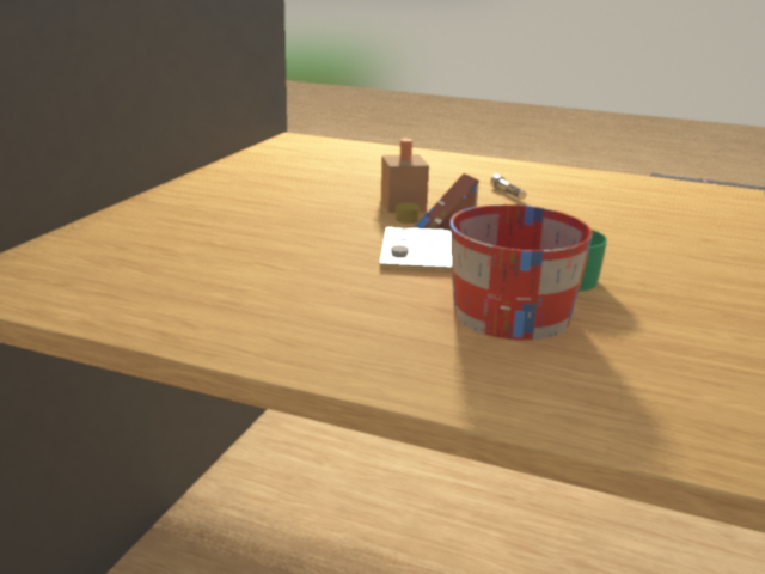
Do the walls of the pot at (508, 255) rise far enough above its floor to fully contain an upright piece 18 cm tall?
no

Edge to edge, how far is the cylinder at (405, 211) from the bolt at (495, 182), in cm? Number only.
19

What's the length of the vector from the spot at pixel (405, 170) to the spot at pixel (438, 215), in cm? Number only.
10

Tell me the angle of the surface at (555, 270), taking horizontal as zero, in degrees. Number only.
85

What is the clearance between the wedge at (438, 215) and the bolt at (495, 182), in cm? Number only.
13

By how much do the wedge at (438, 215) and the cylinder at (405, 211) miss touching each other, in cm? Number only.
1

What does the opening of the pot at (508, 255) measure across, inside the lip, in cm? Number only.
15

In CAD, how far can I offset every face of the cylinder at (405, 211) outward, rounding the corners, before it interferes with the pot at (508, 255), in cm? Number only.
25

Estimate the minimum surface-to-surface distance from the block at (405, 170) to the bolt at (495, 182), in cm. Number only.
14

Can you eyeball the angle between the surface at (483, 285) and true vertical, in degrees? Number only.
6

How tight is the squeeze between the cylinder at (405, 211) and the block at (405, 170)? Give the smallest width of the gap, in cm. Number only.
2

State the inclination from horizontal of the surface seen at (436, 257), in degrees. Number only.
0

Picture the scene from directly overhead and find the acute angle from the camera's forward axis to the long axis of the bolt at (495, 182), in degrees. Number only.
24

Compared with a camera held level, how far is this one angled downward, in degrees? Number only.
24

